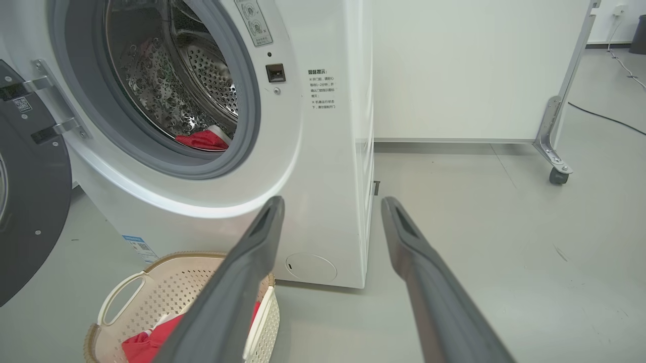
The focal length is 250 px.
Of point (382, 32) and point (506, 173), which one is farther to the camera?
point (506, 173)

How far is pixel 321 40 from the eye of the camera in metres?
0.250

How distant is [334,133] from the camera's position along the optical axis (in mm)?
310

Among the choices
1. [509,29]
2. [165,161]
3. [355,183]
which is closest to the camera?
[355,183]

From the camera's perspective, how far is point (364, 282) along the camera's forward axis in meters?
0.508

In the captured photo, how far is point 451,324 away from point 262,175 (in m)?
0.363

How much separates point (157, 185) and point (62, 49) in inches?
9.17

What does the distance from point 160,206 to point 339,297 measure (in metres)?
0.402

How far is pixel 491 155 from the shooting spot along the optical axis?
900mm

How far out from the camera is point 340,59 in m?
0.258

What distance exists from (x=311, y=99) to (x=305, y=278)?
37.3 cm

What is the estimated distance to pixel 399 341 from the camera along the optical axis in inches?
17.74

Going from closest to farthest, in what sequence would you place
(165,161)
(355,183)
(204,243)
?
(355,183) → (165,161) → (204,243)

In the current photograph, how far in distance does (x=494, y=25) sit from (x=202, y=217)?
2.811 feet

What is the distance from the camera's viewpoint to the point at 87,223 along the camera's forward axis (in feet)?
2.830

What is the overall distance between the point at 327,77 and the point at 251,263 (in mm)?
248

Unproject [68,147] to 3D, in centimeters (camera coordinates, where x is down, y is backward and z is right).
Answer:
(-8.7, -41.9, -44.6)

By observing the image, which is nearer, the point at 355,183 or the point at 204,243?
the point at 355,183

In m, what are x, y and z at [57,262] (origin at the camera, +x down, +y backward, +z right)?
(0.200, -0.719, -0.806)

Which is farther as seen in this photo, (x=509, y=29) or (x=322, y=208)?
(x=509, y=29)

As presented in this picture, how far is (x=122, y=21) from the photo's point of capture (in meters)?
0.424

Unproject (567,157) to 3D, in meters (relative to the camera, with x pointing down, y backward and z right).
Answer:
(-0.141, -0.836, 0.853)

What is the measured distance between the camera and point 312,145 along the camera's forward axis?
32.6 cm
